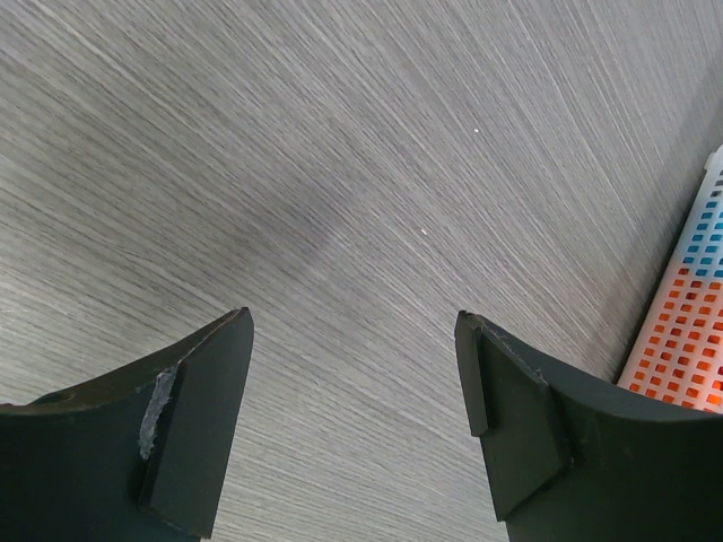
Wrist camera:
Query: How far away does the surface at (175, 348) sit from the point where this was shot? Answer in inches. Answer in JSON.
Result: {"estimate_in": 4.2}
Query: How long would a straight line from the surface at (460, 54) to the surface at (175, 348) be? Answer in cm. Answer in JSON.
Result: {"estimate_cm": 20.3}
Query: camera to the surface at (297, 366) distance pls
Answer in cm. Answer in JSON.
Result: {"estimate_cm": 21.0}
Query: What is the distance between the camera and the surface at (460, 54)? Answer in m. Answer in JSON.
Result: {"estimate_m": 0.228}
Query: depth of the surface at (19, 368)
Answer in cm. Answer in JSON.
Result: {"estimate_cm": 15.2}
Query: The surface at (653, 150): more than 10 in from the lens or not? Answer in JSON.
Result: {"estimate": true}
